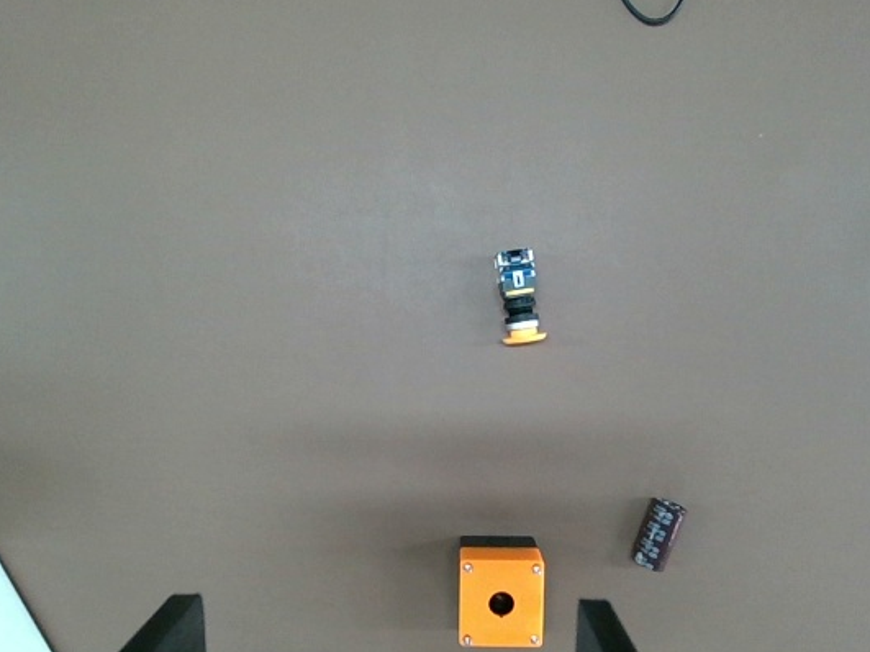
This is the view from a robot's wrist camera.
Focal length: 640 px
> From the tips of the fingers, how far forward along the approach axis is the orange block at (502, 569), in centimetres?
roughly 36.2 centimeters
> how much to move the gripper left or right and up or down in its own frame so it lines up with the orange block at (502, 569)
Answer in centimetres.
right by 6.9 centimeters; down by 14.1 centimeters
